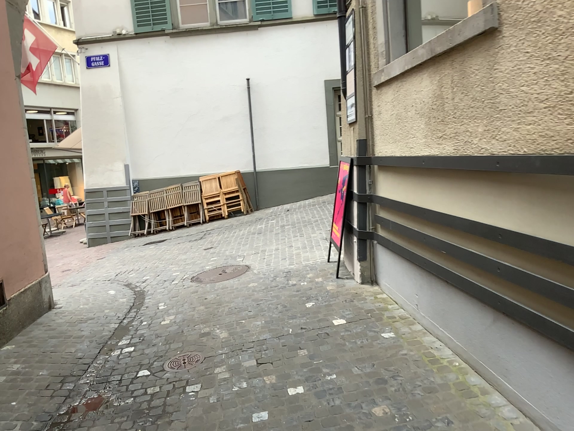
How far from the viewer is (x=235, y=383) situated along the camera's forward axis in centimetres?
306

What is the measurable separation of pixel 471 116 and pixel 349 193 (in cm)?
215

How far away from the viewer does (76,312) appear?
15.7 ft

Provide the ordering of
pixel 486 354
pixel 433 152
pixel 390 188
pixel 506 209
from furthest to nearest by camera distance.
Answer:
pixel 390 188 > pixel 433 152 > pixel 486 354 > pixel 506 209

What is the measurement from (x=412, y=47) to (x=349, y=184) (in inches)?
57.0

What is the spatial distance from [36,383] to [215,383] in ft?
4.23

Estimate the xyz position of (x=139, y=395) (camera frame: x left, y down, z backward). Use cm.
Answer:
(93, 116, -309)

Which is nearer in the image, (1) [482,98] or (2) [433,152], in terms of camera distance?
(1) [482,98]

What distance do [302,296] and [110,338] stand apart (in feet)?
5.77

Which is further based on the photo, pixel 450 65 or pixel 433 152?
pixel 433 152

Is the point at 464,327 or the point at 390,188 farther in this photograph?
the point at 390,188

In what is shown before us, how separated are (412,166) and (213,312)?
2260 millimetres

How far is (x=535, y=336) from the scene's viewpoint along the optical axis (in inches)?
87.8

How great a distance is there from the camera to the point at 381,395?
2.71 m

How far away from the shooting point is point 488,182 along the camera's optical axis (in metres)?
2.61

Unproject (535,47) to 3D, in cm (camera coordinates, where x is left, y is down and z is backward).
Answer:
(-112, -74, -211)

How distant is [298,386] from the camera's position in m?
2.93

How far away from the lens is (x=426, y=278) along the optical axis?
348 centimetres

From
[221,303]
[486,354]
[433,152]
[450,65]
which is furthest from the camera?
[221,303]

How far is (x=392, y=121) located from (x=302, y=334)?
1902 millimetres

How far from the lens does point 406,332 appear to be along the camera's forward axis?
3.48 m

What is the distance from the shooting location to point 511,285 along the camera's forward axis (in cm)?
242

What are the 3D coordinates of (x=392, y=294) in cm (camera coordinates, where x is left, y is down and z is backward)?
(-97, 69, -418)
